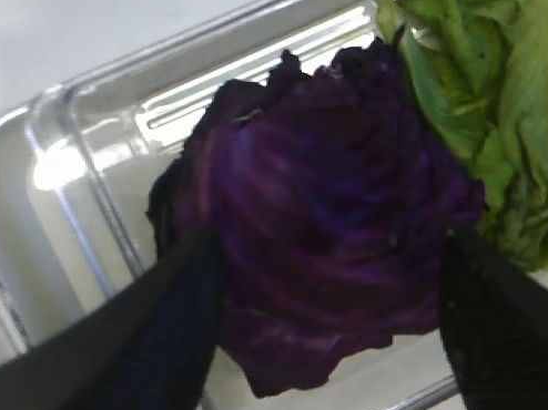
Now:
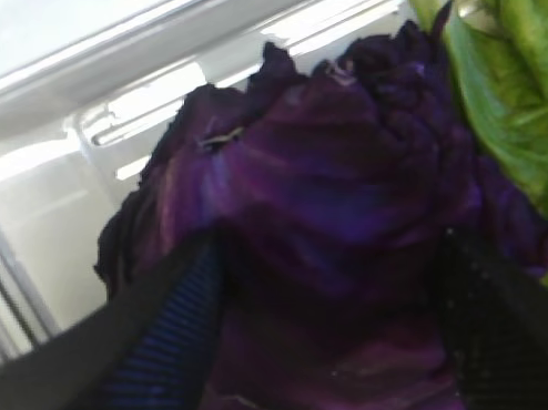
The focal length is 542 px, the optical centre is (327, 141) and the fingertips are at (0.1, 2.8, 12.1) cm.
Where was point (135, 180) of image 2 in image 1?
[179, 149]
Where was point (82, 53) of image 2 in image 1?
[150, 54]
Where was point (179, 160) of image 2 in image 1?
[214, 133]
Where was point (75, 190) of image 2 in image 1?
[133, 157]
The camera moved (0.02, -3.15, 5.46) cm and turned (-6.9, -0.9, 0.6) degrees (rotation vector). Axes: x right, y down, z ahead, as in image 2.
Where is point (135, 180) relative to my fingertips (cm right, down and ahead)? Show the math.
Same point in image 1: (179, 149)
Lens distortion: small
With the camera's turn undone = (179, 149) rotated by (6.9, 0.9, -0.6) degrees = (187, 85)
Shift in y = 85 - 180 = -95 px
Pixels from centre = 85 - 141 = -56 px
Depth = (focal length * move down - pixels from centre * move ahead) / shift = (542 * (-3.15) - (-56) * 5.46) / (-95) = (-1707.3 - (-305.76)) / (-95) = -1401.54 / (-95) = 14.8 cm
Right of the camera = (x - centre x) * depth / focal length = (135 - 327) * 14.8 / 542 = -5.2 cm
Down from the camera = (y - centre y) * depth / focal length = (180 - 141) * 14.8 / 542 = 1.1 cm
From the fingertips = (right, down, depth) - fingertips = (-5.2, 1.1, 14.8) - (0.1, 2.8, 12.1) = (-5.3, -1.7, 2.7) cm
Is that point where the fingertips would close? no
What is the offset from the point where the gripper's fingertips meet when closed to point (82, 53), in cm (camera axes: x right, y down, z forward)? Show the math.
Same point in image 1: (150, 54)
Lens distortion: small
With the camera's turn undone = (150, 54) rotated by (6.9, 0.9, -0.6) degrees = (153, -12)
Shift in x = 153 - 82 = 71 px
Pixels from centre = 153 - 327 = -174 px
Depth = (focal length * move right - pixels from centre * move ahead) / shift = (542 * 0.02 - (-174) * 5.46) / 71 = (10.84 - (-950.04)) / 71 = 960.88 / 71 = 13.5 cm
Right of the camera = (x - centre x) * depth / focal length = (82 - 327) * 13.5 / 542 = -6.1 cm
Down from the camera = (y - centre y) * depth / focal length = (53 - 141) * 13.5 / 542 = -2.2 cm
From the fingertips = (right, down, depth) - fingertips = (-6.1, -2.2, 13.5) - (0.1, 2.8, 12.1) = (-6.2, -5.0, 1.4) cm
Is that point where the fingertips would close? no
